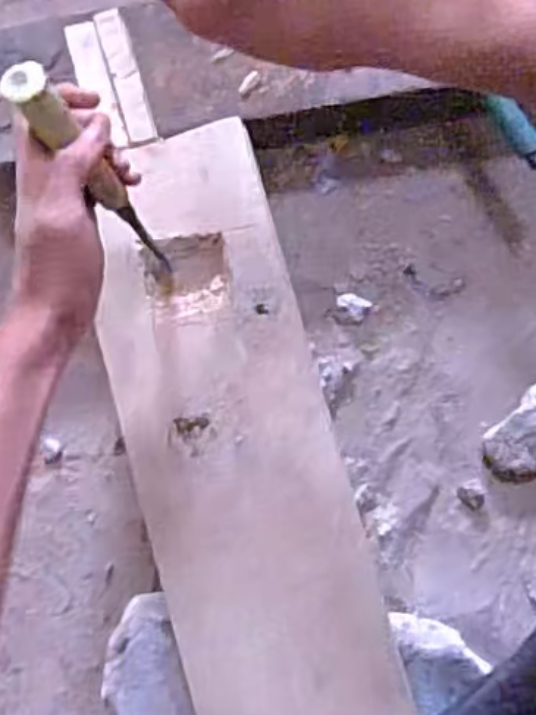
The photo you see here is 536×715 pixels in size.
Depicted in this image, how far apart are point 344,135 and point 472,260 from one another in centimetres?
15.2

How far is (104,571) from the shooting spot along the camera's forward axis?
0.736 m

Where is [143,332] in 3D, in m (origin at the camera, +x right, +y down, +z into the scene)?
(-0.085, -0.020, 0.597)

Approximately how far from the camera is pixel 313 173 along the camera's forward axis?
0.716 metres

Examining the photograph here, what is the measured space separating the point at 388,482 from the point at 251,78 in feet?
1.126

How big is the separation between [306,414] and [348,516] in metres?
0.075

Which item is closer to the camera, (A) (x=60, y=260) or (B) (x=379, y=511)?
(A) (x=60, y=260)

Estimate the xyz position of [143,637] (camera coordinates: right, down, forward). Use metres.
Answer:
(-0.088, 0.199, 0.651)

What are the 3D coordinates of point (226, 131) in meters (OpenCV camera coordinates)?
(-0.028, -0.161, 0.587)

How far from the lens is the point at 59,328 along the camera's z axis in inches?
17.72

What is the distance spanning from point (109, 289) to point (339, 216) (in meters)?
0.219

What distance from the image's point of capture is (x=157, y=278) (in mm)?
601

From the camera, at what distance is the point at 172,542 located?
0.595 metres

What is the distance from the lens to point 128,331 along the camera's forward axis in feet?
1.955

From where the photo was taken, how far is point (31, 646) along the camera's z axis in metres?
0.742

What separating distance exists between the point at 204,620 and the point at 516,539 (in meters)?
0.257

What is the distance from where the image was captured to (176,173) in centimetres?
59.7

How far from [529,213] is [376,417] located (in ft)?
0.700

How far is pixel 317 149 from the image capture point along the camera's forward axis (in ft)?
2.334
